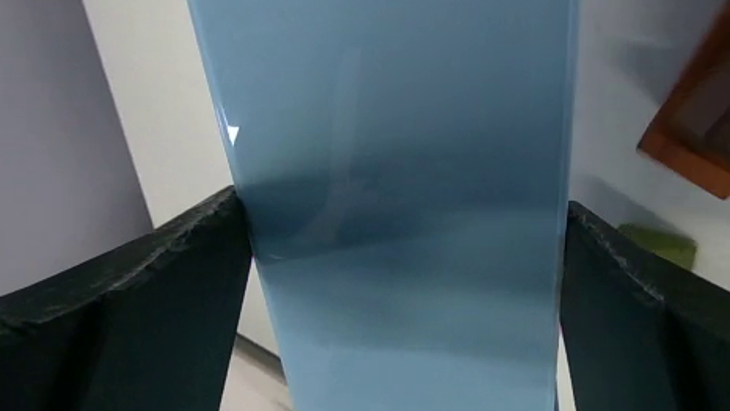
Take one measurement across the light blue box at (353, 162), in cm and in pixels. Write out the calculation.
Real size ≈ 6.8 cm
Opposite edges: (228, 160), (568, 167)
Size in pixels = √((568 - 228)² + (167 - 160)²) = 340 px
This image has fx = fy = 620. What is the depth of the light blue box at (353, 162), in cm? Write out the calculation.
Distance from the camera = focal length · real size / size in pixels = 620 · 6.8 / 340 = 12.4 cm
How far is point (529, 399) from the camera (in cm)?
15.4
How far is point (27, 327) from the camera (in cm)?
6.7
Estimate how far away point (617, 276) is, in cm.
9.7
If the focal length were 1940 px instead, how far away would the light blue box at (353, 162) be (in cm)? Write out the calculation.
Distance from the camera = focal length · real size / size in pixels = 1940 · 6.8 / 340 = 38.8 cm
